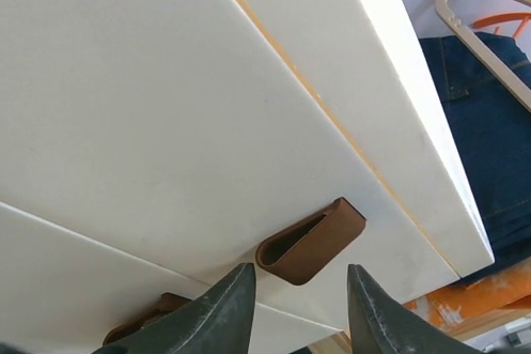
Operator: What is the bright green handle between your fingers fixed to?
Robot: The handle is brown, not green; it's on a white front.
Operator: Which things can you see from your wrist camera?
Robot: White drawer-like fronts with brown handles, dark blue denim, something orange, part of a hanger-like beige bar, and two dark gripper fingers.
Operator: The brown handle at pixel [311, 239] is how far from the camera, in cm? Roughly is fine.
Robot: 14
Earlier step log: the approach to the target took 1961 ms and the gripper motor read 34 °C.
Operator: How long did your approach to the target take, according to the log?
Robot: 1961 ms
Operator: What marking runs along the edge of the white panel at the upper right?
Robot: A thin yellow-orange line
